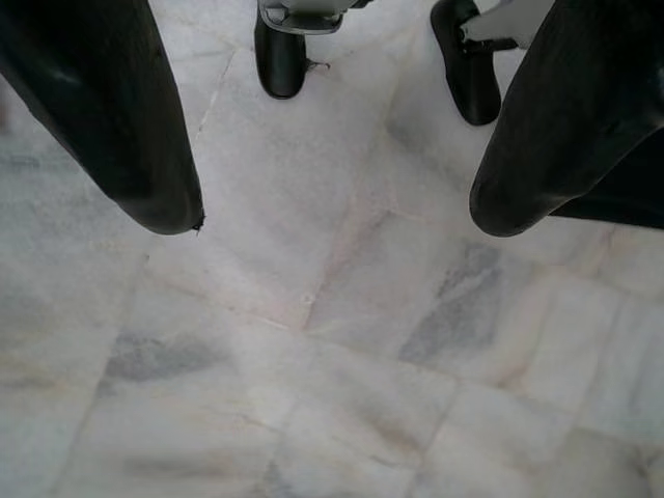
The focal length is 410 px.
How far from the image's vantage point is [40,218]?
593 mm

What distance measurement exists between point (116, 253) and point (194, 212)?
59.0 centimetres

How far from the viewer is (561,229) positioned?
710 millimetres

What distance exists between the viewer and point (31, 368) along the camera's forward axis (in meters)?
0.630

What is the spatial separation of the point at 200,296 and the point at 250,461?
1.012 feet

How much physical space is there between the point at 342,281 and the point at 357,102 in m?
0.277

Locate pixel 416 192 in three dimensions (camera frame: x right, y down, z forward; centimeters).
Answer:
(13.3, -10.2, 65.5)

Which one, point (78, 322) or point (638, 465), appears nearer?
point (78, 322)

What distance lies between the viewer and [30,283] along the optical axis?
1.993ft

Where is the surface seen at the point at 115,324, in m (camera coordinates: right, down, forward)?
(-0.334, 0.104, 0.633)

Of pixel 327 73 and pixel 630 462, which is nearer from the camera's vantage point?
pixel 327 73

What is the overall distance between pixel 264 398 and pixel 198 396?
107 millimetres

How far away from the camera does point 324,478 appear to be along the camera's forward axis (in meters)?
0.743

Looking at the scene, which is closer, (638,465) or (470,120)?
(470,120)

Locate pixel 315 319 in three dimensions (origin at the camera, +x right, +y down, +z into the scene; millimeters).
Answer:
(-27, 103, 679)

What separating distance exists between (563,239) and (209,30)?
656 millimetres

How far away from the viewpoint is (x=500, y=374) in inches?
29.76

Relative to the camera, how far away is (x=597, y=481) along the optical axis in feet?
2.823

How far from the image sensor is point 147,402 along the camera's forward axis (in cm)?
66.4

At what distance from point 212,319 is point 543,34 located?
0.630 metres

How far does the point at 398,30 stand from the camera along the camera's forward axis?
59.4 cm
